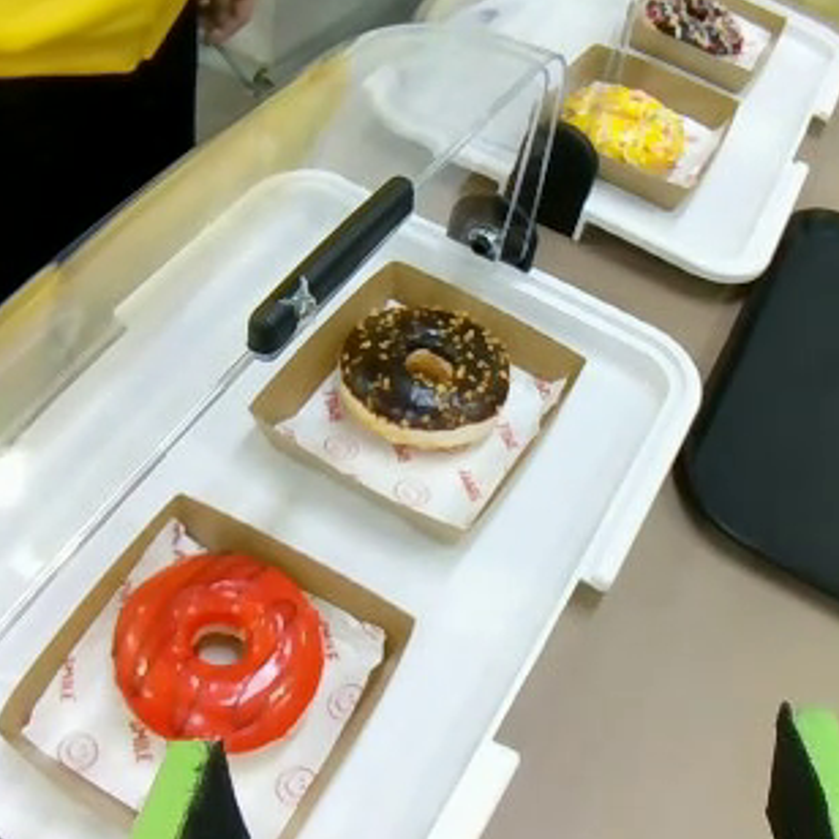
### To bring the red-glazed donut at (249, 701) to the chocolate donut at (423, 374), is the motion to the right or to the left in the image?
right

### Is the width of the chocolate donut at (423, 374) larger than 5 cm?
yes

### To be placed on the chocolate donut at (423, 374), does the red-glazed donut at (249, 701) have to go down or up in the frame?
up

